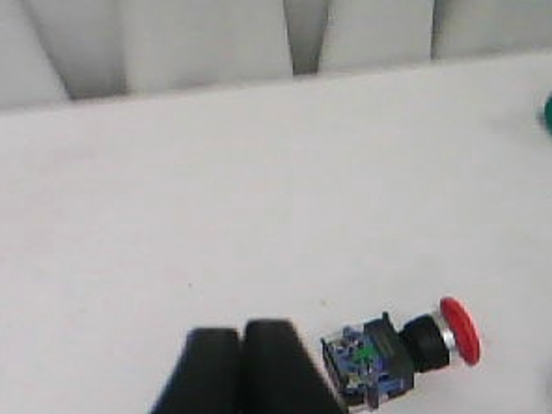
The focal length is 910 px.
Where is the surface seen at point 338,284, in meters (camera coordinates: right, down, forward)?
(0.036, 0.044, 0.525)

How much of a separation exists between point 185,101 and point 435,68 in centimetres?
18.0

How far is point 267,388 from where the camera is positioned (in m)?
0.099

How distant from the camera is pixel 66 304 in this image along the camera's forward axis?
0.525 metres

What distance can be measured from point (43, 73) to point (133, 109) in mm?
65

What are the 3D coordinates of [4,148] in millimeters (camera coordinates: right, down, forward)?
(-184, -40, 618)

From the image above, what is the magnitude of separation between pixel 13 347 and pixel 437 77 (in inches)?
13.25

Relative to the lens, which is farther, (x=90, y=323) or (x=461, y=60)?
(x=461, y=60)

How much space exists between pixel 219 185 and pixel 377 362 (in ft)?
0.587

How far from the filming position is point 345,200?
569 millimetres

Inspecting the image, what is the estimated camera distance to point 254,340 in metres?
0.111

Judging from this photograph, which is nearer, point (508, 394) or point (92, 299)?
point (508, 394)

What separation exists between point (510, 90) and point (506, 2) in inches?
2.38

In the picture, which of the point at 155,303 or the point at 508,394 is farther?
the point at 155,303

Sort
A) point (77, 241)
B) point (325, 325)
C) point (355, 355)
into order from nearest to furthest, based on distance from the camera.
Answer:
1. point (355, 355)
2. point (325, 325)
3. point (77, 241)

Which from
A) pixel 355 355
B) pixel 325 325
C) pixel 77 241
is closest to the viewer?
pixel 355 355

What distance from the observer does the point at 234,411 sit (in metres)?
0.098

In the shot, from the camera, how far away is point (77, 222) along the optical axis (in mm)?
568

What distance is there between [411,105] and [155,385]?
26.5 centimetres

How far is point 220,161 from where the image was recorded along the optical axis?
59.9 centimetres

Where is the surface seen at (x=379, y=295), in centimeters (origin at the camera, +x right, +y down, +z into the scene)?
(5.8, 5.0, 51.8)

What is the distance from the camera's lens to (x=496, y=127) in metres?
0.606

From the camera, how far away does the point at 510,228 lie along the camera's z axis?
1.795 feet
